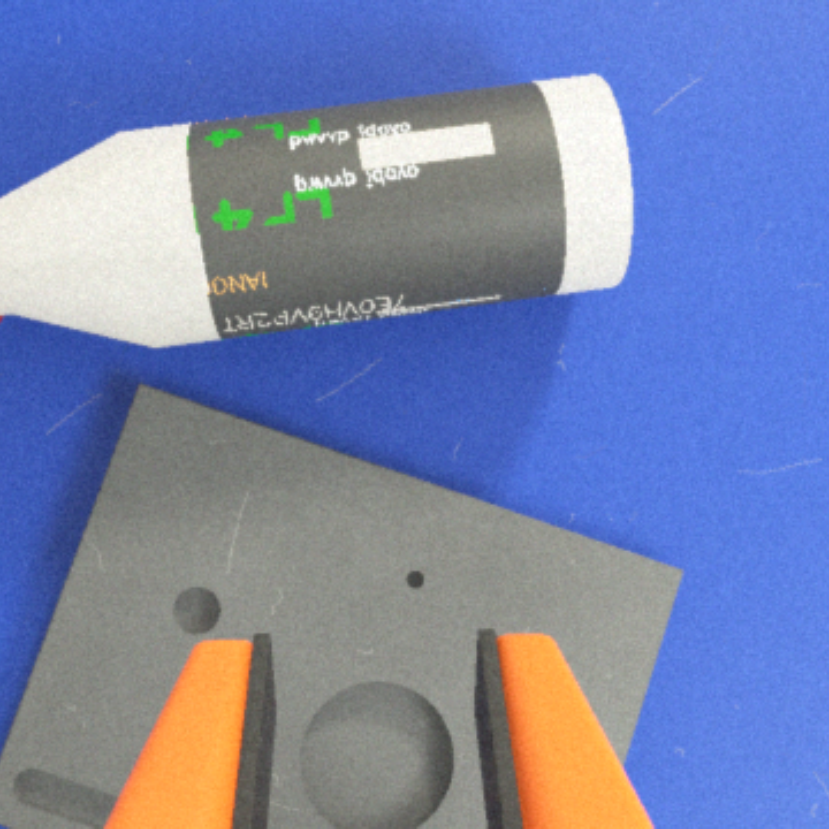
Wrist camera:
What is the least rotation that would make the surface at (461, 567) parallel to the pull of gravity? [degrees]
Approx. 90°.
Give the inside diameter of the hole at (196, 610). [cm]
Approx. 1.2 cm.
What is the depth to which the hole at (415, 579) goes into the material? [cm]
Approx. 0.3 cm.
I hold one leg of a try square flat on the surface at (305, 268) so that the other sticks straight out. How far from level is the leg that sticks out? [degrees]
Approx. 50°.
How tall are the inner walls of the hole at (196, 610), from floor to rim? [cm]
Approx. 0.4 cm.
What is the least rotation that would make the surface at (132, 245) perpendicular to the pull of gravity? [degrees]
Approx. 18°.
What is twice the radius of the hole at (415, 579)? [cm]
Approx. 0.4 cm.
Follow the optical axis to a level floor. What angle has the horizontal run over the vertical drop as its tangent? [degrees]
Approx. 7°.
